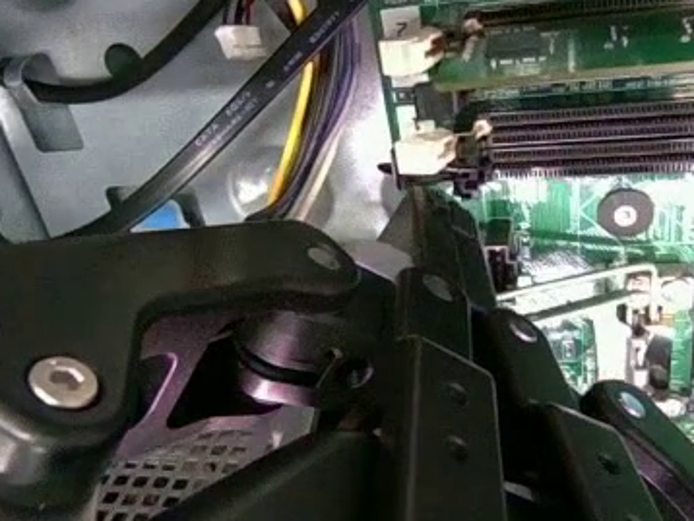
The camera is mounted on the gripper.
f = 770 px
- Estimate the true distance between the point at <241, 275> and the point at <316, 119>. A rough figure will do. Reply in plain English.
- The actual distance between the point at <241, 275> and the point at <316, 119> is close to 3 inches.
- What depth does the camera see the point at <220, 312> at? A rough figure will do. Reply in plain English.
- Along the camera's viewing axis, the point at <220, 312> is 4 inches out.
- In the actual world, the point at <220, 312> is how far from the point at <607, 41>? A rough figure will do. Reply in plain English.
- The vector from the point at <220, 312> to the point at <607, 41> has a length of 3 inches.
